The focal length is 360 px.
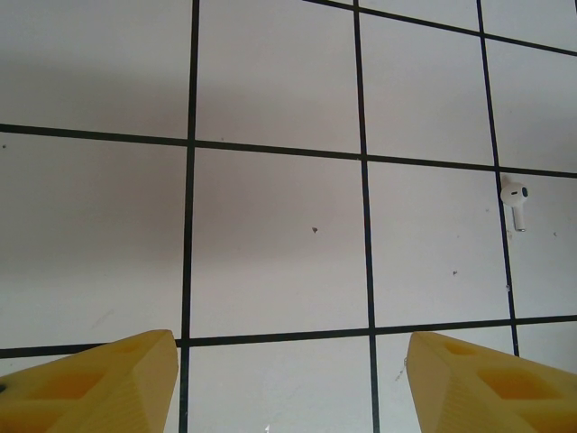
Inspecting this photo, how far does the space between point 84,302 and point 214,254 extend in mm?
62

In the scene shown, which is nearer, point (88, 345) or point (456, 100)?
point (88, 345)

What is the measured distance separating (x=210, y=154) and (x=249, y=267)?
0.205ft

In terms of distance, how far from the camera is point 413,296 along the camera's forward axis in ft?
0.682

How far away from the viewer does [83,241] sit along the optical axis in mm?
166

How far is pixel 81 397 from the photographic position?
62 millimetres

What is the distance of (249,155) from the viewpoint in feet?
0.637

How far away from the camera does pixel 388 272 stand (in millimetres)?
206

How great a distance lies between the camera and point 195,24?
19.7 cm

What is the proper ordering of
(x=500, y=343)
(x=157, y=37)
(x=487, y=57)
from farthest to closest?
(x=487, y=57), (x=500, y=343), (x=157, y=37)

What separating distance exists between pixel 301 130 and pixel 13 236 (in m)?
0.151

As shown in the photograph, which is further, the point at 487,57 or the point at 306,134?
the point at 487,57

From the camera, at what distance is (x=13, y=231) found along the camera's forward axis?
0.159 meters

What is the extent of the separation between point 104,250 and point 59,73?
90 millimetres

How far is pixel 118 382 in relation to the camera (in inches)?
2.60

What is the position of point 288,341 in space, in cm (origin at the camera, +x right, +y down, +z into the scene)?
(0.1, 6.4, 18.5)

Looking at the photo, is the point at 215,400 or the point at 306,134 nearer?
the point at 215,400

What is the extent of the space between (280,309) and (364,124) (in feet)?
0.393

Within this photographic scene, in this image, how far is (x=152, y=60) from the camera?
187 mm

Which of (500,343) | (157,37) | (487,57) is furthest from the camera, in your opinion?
(487,57)

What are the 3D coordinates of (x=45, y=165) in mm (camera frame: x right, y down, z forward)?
(-114, -25, 166)

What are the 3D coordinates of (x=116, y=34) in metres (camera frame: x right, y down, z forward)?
(-0.089, -0.096, 0.184)

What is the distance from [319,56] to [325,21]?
0.025 meters
